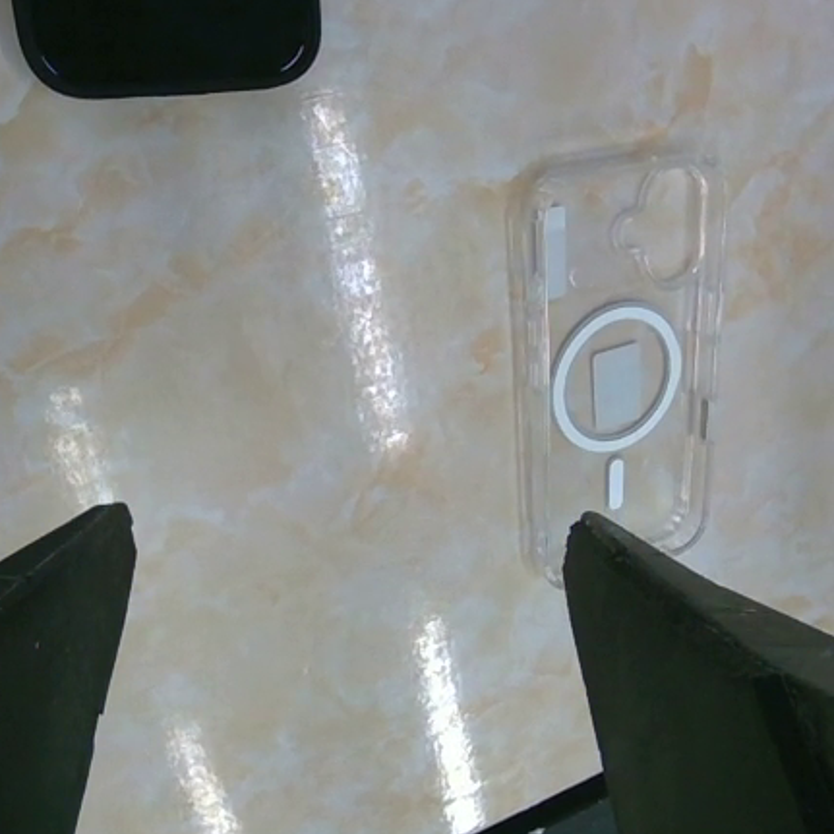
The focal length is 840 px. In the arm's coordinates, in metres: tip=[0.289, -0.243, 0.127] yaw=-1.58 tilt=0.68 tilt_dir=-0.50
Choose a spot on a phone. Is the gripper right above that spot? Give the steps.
Phone: at (136, 28)
Spot straight below the gripper: (204, 393)
Offset right in the picture ≈ -0.017 m
Offset up in the picture ≈ 0.097 m
Picture right, in the arm's axes = (cos(yaw), sin(yaw)) = (cos(-1.58), sin(-1.58)) = (-0.009, -1.000)
Picture up, in the arm's axes = (-sin(yaw), cos(yaw)) = (1.000, -0.009)
Move = offset right * picture right + offset up * picture up = -0.017 * (-0.009, -1.000) + 0.097 * (1.000, -0.009) = (0.097, 0.016) m
Target = tip + move = (0.289, -0.243) + (0.097, 0.016) = (0.386, -0.227) m
Length of the move = sqrt(0.097^2 + 0.016^2) = 0.098 m
Lined up (within 0.02 m)? 0.098 >= 0.02, so no
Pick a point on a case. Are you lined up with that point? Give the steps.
Case: at (614, 211)
Spot straight below the gripper: (204, 393)
Offset right in the picture ≈ 0.141 m
Offset up in the picture ≈ 0.052 m
Picture right, in the arm's axes = (cos(yaw), sin(yaw)) = (cos(-1.58), sin(-1.58)) = (-0.009, -1.000)
Picture up, in the arm's axes = (-sin(yaw), cos(yaw)) = (1.000, -0.009)
Move = offset right * picture right + offset up * picture up = 0.141 * (-0.009, -1.000) + 0.052 * (1.000, -0.009) = (0.051, -0.141) m
Target = tip + move = (0.289, -0.243) + (0.051, -0.141) = (0.340, -0.384) m
Length of the move = sqrt(0.051^2 + (-0.141)^2) = 0.150 m
Lined up (within 0.02 m)? 0.150 >= 0.02, so no
